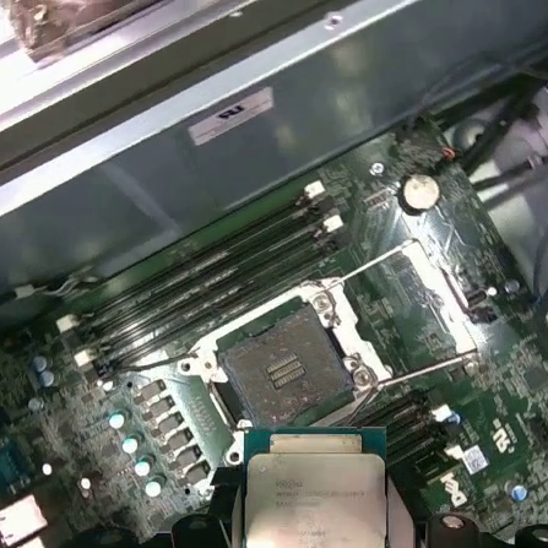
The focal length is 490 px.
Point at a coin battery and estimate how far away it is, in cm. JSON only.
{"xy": [419, 190], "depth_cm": 27.1}
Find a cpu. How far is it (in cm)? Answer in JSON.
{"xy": [313, 515], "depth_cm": 14.4}
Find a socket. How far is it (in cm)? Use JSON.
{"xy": [287, 361], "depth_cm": 26.8}
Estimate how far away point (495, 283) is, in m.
0.28
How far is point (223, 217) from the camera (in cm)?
27.4
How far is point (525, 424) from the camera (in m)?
0.27
